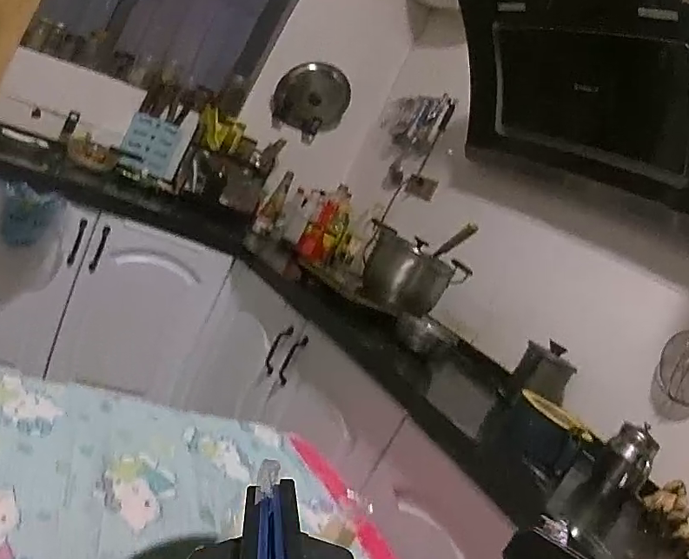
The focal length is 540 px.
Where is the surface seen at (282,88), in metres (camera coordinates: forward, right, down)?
(1.967, -0.213, -0.744)

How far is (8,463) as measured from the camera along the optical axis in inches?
17.27

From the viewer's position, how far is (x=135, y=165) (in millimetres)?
1706

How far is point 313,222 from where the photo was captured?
181.0 centimetres

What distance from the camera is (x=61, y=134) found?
1.599 meters

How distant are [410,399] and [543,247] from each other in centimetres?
78.5

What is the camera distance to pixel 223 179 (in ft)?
6.159

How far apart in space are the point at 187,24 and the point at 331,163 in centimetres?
80.3

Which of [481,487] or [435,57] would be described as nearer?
[481,487]

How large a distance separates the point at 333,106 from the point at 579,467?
63.40 inches

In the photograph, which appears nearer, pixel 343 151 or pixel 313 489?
pixel 313 489

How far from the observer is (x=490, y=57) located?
4.854 feet

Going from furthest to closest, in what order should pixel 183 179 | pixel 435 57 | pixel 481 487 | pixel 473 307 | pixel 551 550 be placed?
pixel 435 57 > pixel 183 179 > pixel 473 307 > pixel 481 487 > pixel 551 550

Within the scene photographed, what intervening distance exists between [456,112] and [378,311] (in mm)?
1004

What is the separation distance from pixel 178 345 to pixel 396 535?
3.140ft

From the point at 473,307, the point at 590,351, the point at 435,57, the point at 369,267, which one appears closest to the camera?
the point at 590,351

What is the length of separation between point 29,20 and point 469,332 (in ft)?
5.722

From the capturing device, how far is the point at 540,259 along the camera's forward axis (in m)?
1.425

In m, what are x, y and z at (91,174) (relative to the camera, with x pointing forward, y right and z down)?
(1.423, -0.717, -0.333)

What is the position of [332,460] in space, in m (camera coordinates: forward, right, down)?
(0.967, -0.019, 0.338)

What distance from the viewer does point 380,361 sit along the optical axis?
0.943 metres

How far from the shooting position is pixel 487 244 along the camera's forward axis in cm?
159.2

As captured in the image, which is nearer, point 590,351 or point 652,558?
point 652,558
